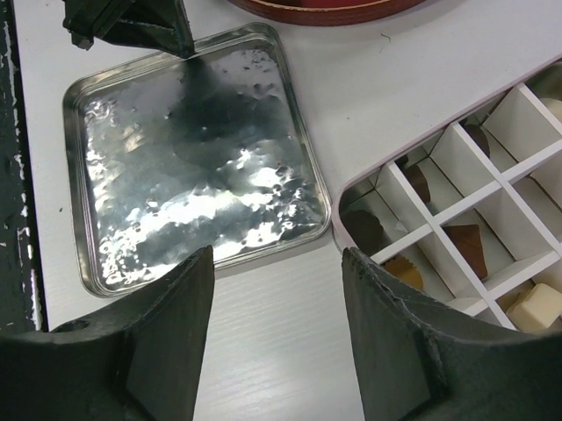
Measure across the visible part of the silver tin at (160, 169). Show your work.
Real span ~ 19.0 cm
Opposite edges: (72, 197), (304, 125)
Span in pixels = sqrt((304 - 72)**2 + (197 - 125)**2) = 243 px
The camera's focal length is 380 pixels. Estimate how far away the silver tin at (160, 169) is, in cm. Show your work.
Distance from the camera = focal length * real span / span in pixels = 380 * 19.0 / 243 = 29.7 cm
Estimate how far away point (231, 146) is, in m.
0.290
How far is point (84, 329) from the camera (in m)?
0.070
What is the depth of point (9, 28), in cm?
35.2
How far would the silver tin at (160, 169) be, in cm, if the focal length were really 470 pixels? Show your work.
Distance from the camera = focal length * real span / span in pixels = 470 * 19.0 / 243 = 36.7 cm
